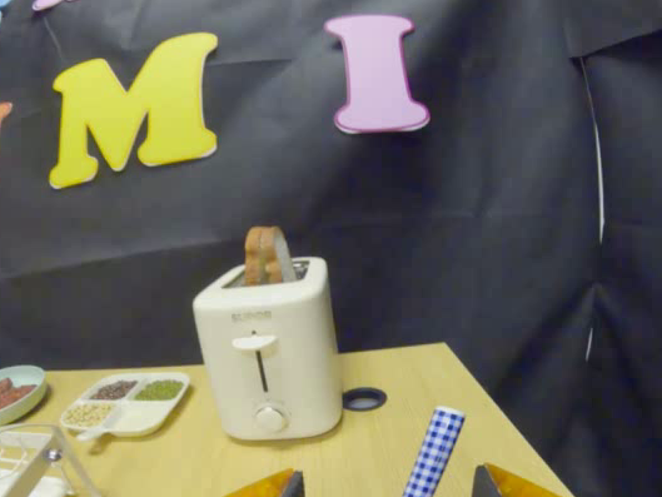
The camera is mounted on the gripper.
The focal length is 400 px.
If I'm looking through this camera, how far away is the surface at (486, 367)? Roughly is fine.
Roughly 0.71 m
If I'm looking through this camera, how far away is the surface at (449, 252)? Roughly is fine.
Roughly 0.70 m
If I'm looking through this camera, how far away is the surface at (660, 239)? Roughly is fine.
Roughly 0.51 m
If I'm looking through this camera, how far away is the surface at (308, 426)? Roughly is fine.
Roughly 0.34 m
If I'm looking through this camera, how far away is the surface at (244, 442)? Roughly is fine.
Roughly 0.35 m
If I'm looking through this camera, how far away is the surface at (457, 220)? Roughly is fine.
Roughly 0.70 m
